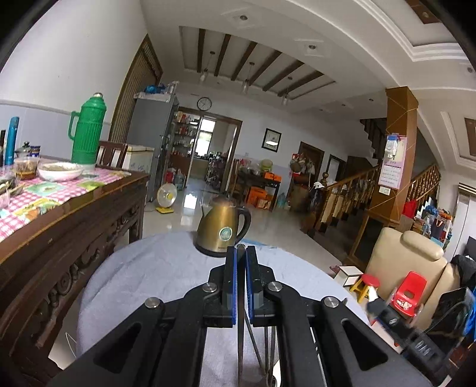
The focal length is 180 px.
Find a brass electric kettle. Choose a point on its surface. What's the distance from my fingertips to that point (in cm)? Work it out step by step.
Where the fingertips would meet: pixel (236, 251), depth: about 13.1 cm
Brass electric kettle: pixel (217, 231), depth: about 63.5 cm
Forward = object depth - fingertip depth = 63.5 - 13.1 = 50.4 cm
Right of the fingertips: about -7.0 cm
Down from the fingertips: about 6.2 cm
Total distance = sqrt(forward^2 + right^2 + down^2) = sqrt(50.4^2 + (-7.0)^2 + 6.2^2) = 51.3 cm
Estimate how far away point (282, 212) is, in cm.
451.6
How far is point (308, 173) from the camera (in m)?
5.115
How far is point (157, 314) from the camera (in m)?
0.063
